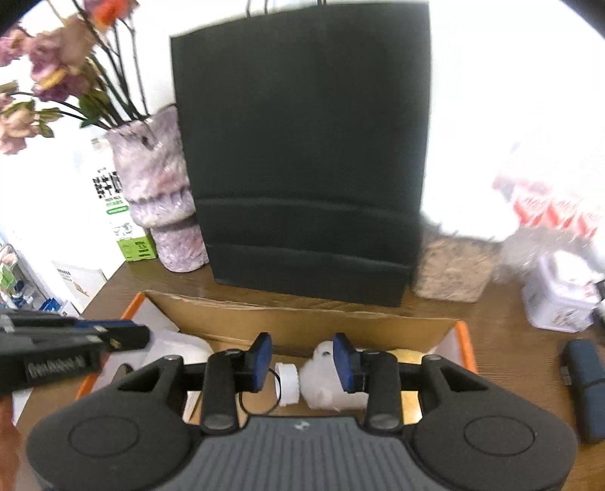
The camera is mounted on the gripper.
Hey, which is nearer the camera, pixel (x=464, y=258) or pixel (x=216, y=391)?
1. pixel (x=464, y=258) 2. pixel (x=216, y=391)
2. pixel (x=216, y=391)
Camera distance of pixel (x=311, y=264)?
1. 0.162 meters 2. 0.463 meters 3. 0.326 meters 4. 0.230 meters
3. 0.326 meters
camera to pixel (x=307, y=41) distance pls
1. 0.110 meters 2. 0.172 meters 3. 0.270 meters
2. 0.172 meters
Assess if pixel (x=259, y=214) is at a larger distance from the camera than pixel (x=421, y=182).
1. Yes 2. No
1. Yes
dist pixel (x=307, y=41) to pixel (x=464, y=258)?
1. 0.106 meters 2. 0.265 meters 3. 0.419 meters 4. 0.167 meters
2. 0.265 meters
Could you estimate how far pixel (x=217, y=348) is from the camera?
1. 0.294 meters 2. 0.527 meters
1. 0.294 meters
